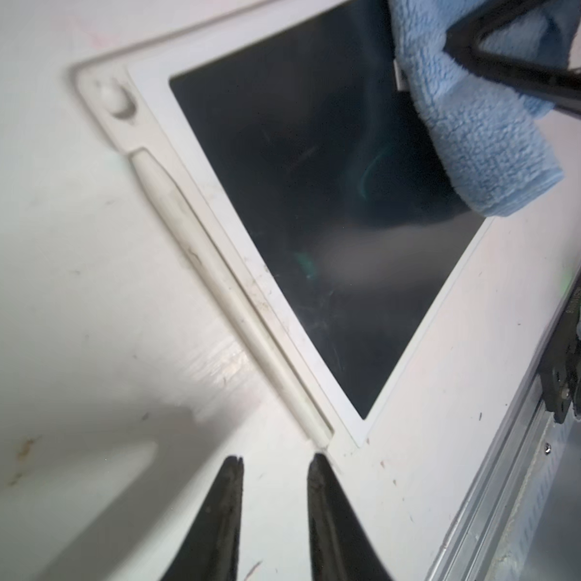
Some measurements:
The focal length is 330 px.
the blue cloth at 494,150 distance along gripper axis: 0.091 m.
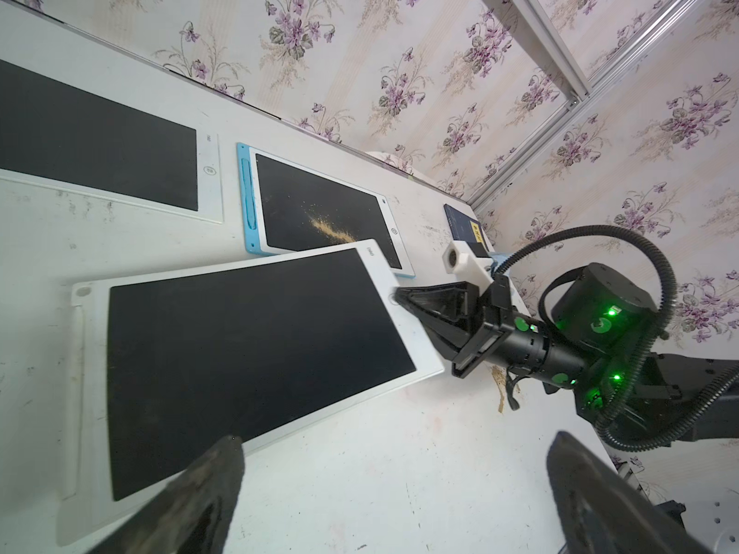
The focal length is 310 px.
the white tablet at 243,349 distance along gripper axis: 0.137 m.
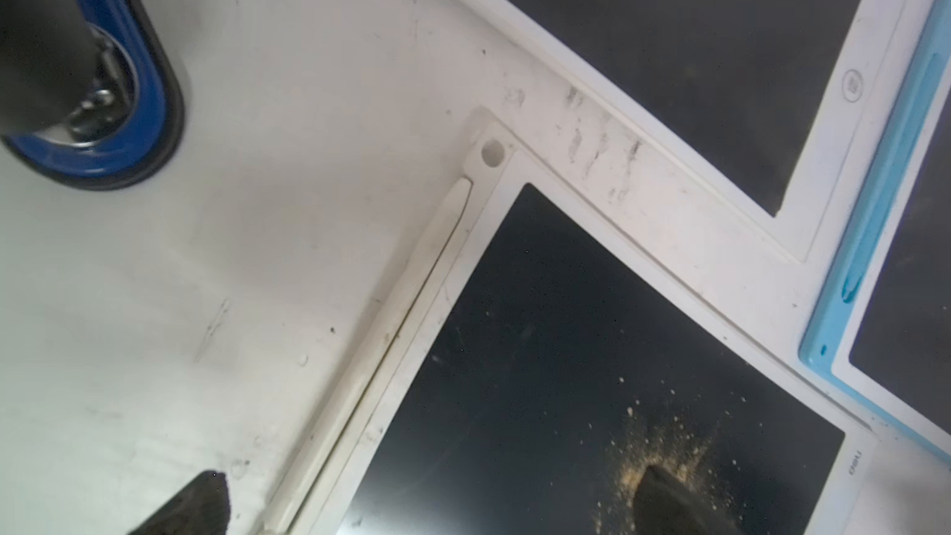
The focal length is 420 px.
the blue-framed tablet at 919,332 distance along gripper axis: 0.107 m.
